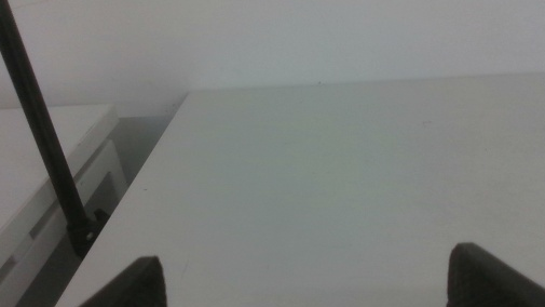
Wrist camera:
> How far into the scene is pixel (x=465, y=107), counting from the camera (centimetres)?
53.1cm
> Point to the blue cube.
Not in the image
